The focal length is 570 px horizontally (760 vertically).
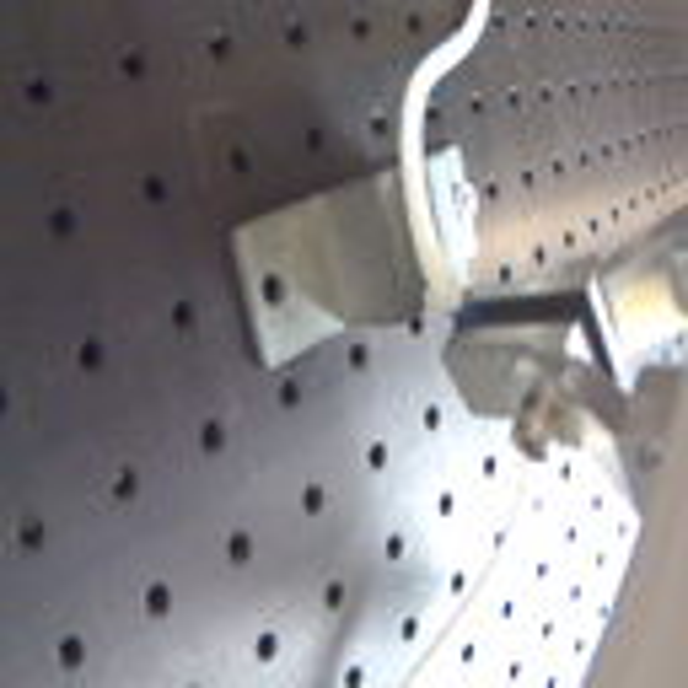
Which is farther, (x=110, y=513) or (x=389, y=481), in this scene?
(x=389, y=481)

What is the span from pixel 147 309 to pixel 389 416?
0.080m

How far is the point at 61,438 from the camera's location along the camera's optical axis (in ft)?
0.391

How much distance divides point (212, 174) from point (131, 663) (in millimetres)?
97

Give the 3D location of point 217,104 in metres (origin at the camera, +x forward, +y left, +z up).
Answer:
(0.141, 0.035, 0.048)

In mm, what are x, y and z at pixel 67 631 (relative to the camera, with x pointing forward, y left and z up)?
(119, 68, -52)

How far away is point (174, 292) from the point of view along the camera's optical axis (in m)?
0.136

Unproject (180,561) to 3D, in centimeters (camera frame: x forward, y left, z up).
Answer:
(13.7, 4.3, -4.1)

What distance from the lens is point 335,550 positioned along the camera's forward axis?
166 mm

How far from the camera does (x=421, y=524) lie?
187 mm

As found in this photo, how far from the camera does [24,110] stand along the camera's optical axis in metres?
0.112

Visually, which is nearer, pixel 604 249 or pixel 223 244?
pixel 223 244

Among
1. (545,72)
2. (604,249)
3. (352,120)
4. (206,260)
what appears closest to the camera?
(206,260)

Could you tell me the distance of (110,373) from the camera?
0.126 metres

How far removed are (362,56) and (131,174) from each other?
0.080m

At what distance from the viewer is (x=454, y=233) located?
15.4 cm

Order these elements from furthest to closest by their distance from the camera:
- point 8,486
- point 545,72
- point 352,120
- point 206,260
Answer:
point 545,72 → point 352,120 → point 206,260 → point 8,486

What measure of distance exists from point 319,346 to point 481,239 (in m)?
0.076

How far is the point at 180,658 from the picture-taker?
13.7cm

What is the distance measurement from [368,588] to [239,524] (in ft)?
0.162

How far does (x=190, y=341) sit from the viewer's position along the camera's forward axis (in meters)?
0.139

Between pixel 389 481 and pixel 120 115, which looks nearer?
pixel 120 115

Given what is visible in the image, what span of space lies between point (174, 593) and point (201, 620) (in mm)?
10
